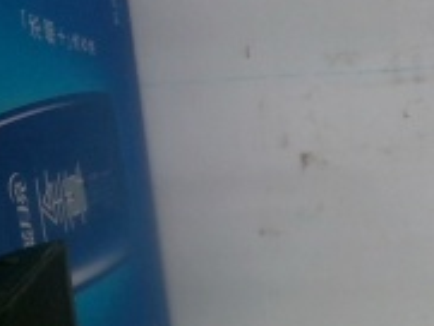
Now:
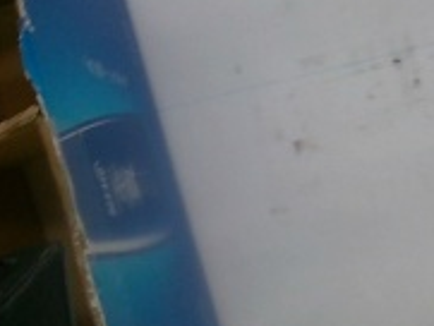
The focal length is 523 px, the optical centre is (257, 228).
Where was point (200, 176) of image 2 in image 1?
[179, 175]
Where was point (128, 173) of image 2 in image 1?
[72, 181]
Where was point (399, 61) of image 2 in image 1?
out of view
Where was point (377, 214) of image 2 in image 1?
[386, 258]
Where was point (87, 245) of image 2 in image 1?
out of view
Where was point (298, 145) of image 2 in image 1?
[306, 158]
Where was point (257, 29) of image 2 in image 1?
[280, 5]
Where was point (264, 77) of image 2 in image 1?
[279, 68]
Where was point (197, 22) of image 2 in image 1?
out of view
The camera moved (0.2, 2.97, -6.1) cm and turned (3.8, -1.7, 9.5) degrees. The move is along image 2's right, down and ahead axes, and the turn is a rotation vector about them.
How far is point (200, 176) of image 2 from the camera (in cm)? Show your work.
Same point in image 1: (179, 175)
Lens distortion: small
Without the rotation = (179, 175) rotated by (-3.8, 1.7, -9.5) degrees = (190, 222)
Parallax in y = 222 - 176 = 46 px
Pixels from centre = 222 - 228 = -6 px
Depth = (focal length * move down - pixels from centre * move ahead) / parallax = (523 * 2.97 - (-6) * (-6.1)) / 46 = (1553.31 - 36.6) / 46 = 1516.71 / 46 = 33.0 cm
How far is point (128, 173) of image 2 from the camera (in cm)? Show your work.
Same point in image 1: (72, 181)
Lens distortion: small
Without the rotation = (72, 181) rotated by (-3.8, 1.7, -9.5) degrees = (87, 245)
Parallax in y = 245 - 173 = 72 px
Pixels from centre = 245 - 228 = 17 px
Depth = (focal length * move down - pixels from centre * move ahead) / parallax = (523 * 2.97 - 17 * (-6.1)) / 72 = (1553.31 - (-103.7)) / 72 = 1657.01 / 72 = 23.0 cm
